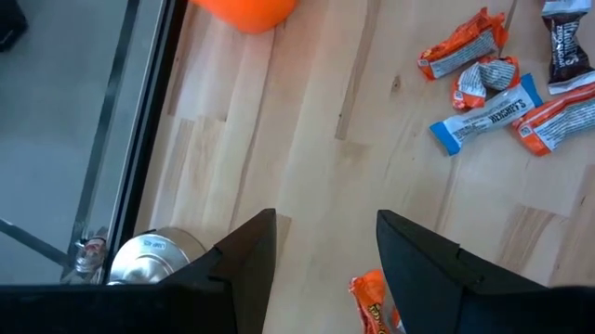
Operator: Relative to the gripper, how far over to the left or right is the orange wrapper at column 480, row 36? Use inches. Return JSON. Count right as positive.
Robot: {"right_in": 5.8}
Operator: Tell me how much farther the gripper must advance to line up with the orange wrapper at column 480, row 36. Use inches. Return JSON.
Robot: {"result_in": 7.4}
Operator: Need the vertical delta between the gripper's pointing axis and the orange wrapper at column 480, row 36 in gripper coordinates. Use inches. Return JSON. Count up as positive.
Robot: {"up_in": 3.0}
